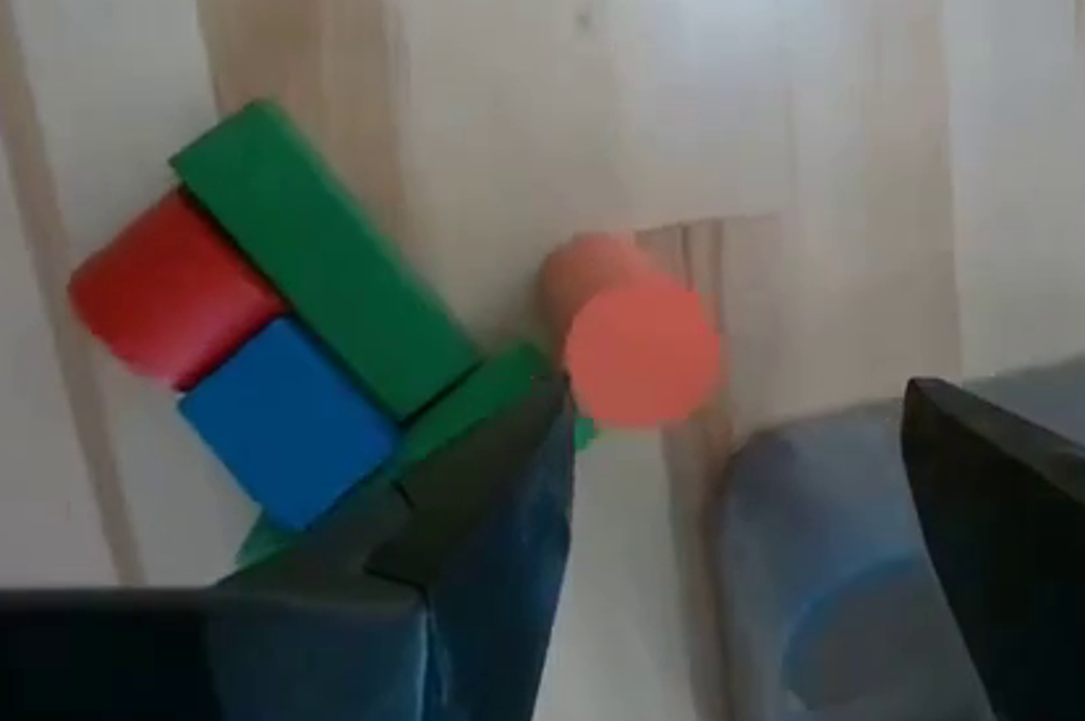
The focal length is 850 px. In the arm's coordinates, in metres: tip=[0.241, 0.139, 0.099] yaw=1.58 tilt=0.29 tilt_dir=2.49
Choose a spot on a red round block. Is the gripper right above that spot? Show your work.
Red round block: pixel (171, 299)
Going straight down, the gripper lands at: (678, 334)
Gap right in the picture ≈ -0.099 m
Gap up in the picture ≈ 0.004 m
Picture right, in the arm's axes = (cos(yaw), sin(yaw)) = (cos(1.58), sin(1.58)) = (-0.009, 1.000)
Picture up, in the arm's axes = (-sin(yaw), cos(yaw)) = (-1.000, -0.009)
Move = gap right × picture right + gap up × picture up = -0.099 × (-0.009, 1.000) + 0.004 × (-1.000, -0.009) = (-0.003, -0.099) m
Target = tip + move = (0.241, 0.139) + (-0.003, -0.099) = (0.238, 0.040) m
Length of the move = √((-0.003)² + (-0.099)²) = 0.099 m
Lined up (within 0.02 m)? 0.099 ≥ 0.02, so no
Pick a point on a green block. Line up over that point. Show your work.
Green block: pixel (252, 171)
Going straight down, the gripper lands at: (678, 334)
Gap right in the picture ≈ -0.084 m
Gap up in the picture ≈ 0.030 m
Picture right, in the arm's axes = (cos(yaw), sin(yaw)) = (cos(1.58), sin(1.58)) = (-0.009, 1.000)
Picture up, in the arm's axes = (-sin(yaw), cos(yaw)) = (-1.000, -0.009)
Move = gap right × picture right + gap up × picture up = -0.084 × (-0.009, 1.000) + 0.030 × (-1.000, -0.009) = (-0.029, -0.084) m
Target = tip + move = (0.241, 0.139) + (-0.029, -0.084) = (0.212, 0.055) m
Length of the move = √((-0.029)² + (-0.084)²) = 0.089 m
Lined up to begin with (within 0.02 m)? 0.089 ≥ 0.02, so no
